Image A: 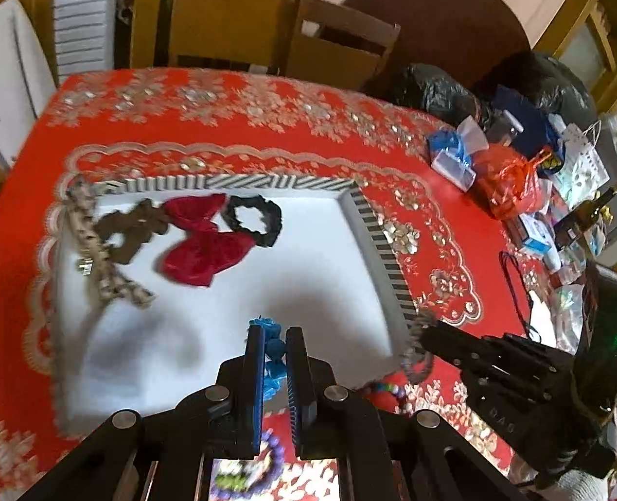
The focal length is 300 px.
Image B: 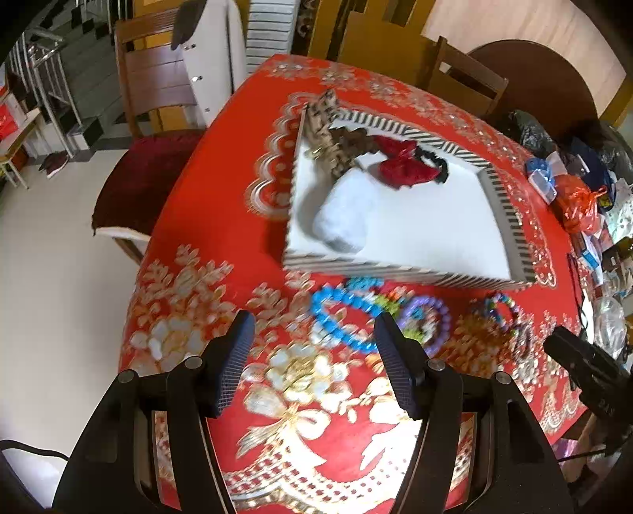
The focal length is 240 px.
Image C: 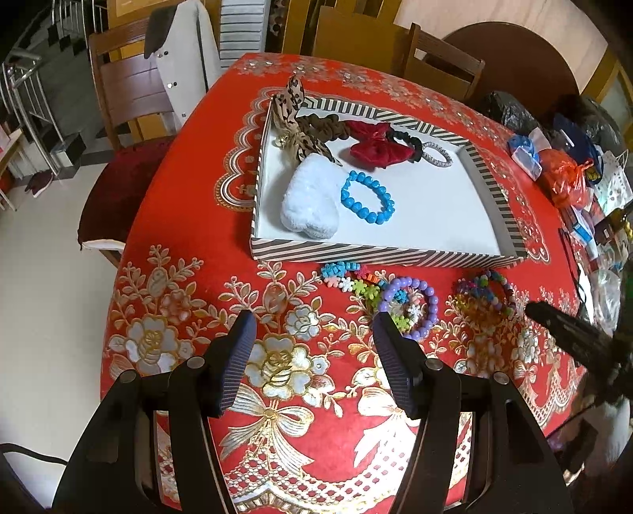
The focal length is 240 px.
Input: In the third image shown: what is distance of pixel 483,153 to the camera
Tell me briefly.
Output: Pixel 483,153 lies at roughly 39.3 centimetres from the camera.
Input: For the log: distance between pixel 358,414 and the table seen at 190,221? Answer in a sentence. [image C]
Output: The table seen at 190,221 lies at a distance from pixel 358,414 of about 21.9 centimetres.
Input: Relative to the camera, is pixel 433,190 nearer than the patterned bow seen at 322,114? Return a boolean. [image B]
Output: false
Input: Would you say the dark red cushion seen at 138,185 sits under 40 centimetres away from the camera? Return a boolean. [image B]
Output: false
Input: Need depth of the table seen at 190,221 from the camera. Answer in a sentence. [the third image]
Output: From the look of it, the table seen at 190,221 is 20.4 centimetres from the camera.
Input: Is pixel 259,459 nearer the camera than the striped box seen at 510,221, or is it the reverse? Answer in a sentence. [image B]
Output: Of the striped box seen at 510,221 and pixel 259,459, the one nearer the lens is pixel 259,459.
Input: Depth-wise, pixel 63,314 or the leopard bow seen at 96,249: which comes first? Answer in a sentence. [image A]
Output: Between the leopard bow seen at 96,249 and pixel 63,314, the nearer to the camera turns out to be pixel 63,314.
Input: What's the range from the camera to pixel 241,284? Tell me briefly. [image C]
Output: Pixel 241,284 is at a depth of 18.8 centimetres.
